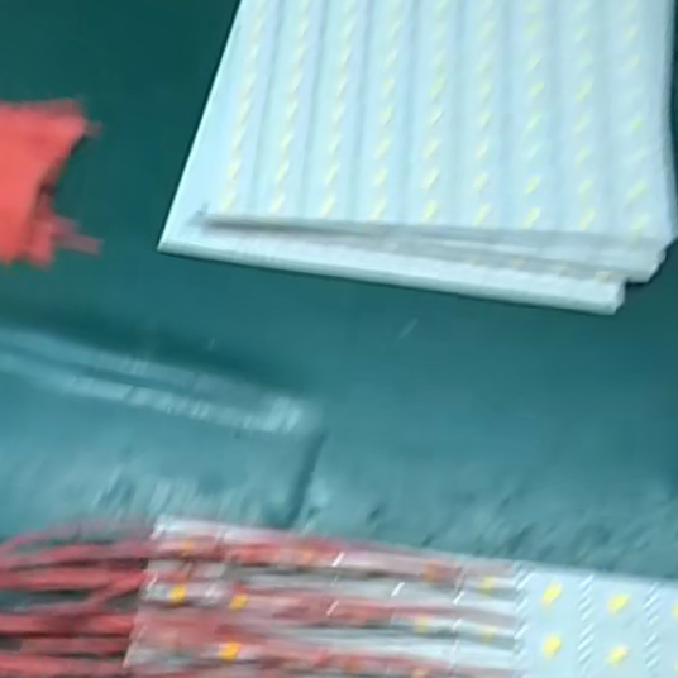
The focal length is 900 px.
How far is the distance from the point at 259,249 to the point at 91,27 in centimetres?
17.6

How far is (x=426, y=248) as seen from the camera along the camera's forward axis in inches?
16.87

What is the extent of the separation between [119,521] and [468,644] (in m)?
0.148

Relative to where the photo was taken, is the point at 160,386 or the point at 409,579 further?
the point at 160,386

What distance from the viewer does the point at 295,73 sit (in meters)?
0.480

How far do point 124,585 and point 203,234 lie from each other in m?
0.172

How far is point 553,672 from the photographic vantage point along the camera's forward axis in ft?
1.084

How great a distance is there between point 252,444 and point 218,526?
41 mm

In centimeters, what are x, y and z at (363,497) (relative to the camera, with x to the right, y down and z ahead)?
(1.0, 6.5, 36.9)

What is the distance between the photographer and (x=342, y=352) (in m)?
0.406

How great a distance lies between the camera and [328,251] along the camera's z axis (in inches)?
16.90

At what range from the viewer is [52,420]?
388mm

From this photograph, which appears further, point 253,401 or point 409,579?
point 253,401

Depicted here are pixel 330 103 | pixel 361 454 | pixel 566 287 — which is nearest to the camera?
pixel 361 454

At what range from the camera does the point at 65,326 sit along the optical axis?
0.413 meters

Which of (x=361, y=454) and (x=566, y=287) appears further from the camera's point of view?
(x=566, y=287)

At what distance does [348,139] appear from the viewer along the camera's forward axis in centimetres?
45.8

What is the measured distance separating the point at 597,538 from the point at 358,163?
8.19 inches

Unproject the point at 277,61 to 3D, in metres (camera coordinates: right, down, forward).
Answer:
(-0.033, -0.143, 0.486)

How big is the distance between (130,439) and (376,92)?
0.217 meters

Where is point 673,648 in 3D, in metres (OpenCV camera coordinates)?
(0.124, 0.115, 0.334)

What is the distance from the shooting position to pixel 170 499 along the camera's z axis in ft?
1.212

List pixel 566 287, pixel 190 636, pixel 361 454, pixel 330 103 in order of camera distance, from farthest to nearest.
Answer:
pixel 330 103
pixel 566 287
pixel 361 454
pixel 190 636
